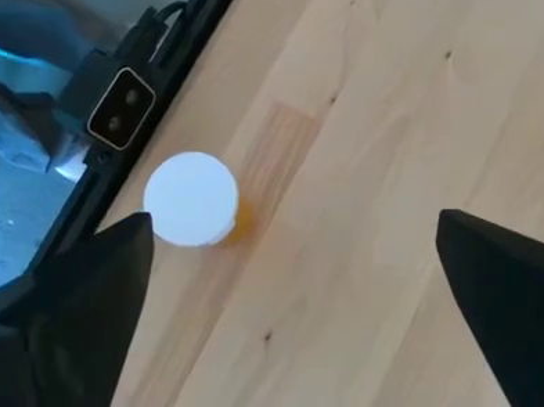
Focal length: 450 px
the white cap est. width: 4.5 cm
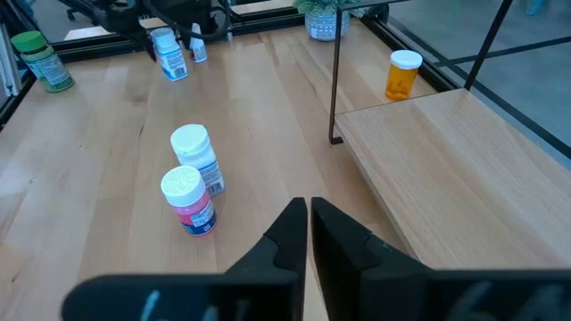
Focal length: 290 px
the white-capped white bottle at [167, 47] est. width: 4.4 cm
